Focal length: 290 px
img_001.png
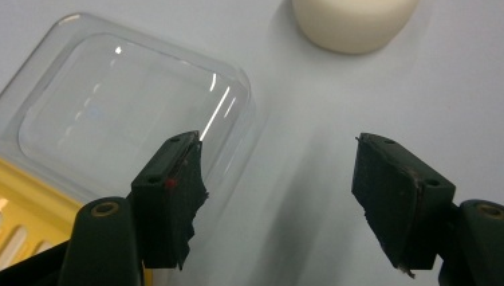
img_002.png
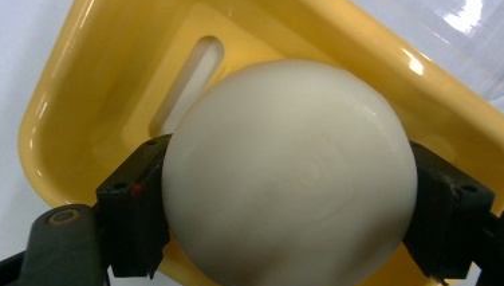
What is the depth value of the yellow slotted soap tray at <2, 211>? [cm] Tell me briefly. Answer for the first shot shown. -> Somewhere near 15 centimeters.
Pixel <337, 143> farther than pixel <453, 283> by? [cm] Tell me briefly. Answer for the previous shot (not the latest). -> Looks like 9 centimeters.
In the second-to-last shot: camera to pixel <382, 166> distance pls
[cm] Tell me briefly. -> Close to 8 centimeters.
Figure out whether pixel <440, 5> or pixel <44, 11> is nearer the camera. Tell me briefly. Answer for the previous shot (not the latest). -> Pixel <440, 5>, it seems.
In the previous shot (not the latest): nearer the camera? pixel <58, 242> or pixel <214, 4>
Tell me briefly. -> Pixel <58, 242> is the nearer one.
